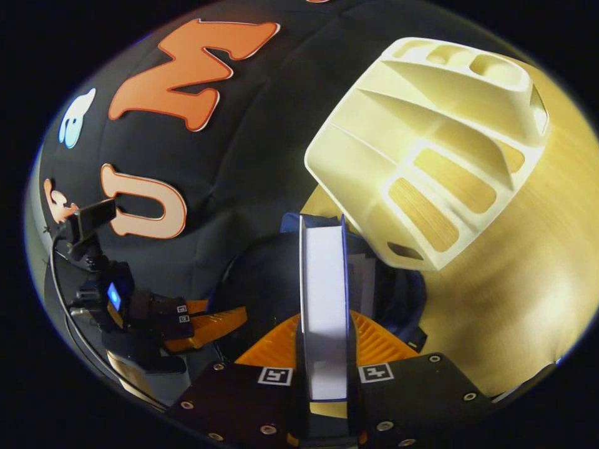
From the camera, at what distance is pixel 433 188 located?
27.5cm

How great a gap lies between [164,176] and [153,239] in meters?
0.249

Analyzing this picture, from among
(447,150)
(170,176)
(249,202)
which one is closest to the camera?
(447,150)

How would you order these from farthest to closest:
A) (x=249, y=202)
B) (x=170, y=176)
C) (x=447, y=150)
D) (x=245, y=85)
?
(x=249, y=202) → (x=170, y=176) → (x=245, y=85) → (x=447, y=150)

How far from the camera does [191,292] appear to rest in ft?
2.199

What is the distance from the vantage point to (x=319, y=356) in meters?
0.098

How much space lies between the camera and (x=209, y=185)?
1.568 ft

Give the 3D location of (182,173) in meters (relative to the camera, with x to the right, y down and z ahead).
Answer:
(-0.293, -0.146, 0.423)

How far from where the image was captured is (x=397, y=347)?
0.244ft

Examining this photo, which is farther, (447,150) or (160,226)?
(160,226)

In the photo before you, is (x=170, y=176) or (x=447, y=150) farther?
(x=170, y=176)

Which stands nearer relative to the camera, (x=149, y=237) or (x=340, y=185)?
(x=340, y=185)

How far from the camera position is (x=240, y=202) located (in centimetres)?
55.6

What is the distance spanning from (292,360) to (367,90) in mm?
355

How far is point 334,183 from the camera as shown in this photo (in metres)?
0.288

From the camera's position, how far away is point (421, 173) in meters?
0.298

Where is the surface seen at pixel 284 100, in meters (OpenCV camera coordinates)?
(-0.041, -0.317, 0.368)

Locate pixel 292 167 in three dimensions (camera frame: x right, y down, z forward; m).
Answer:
(-0.019, -0.174, 0.521)

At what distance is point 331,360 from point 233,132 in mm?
479

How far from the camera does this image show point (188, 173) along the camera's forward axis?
0.429 m

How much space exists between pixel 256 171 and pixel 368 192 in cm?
29.4

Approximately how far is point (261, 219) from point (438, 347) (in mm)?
606

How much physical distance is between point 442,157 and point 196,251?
2.353 ft
